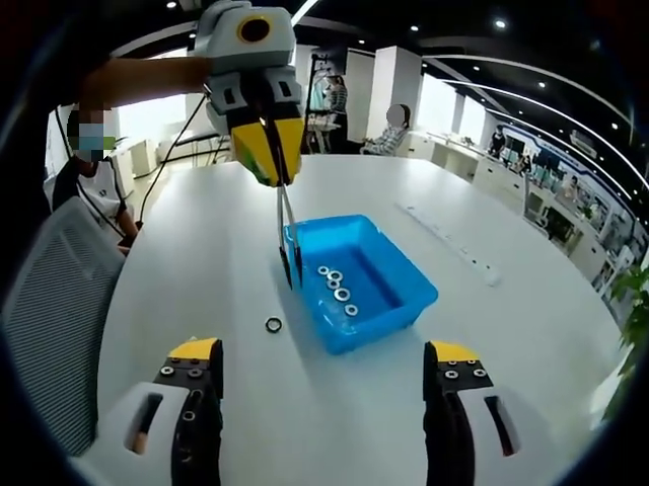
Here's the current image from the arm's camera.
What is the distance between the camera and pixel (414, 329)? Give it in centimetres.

Roughly 21.5cm.

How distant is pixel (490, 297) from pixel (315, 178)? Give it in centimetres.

About 49.6cm apart.

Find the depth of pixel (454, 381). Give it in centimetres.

Close to 8.4cm.

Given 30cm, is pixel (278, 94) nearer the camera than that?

yes

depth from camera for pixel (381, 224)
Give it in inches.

It's about 15.6in away.

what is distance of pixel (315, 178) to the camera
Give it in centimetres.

About 56.3cm from the camera.

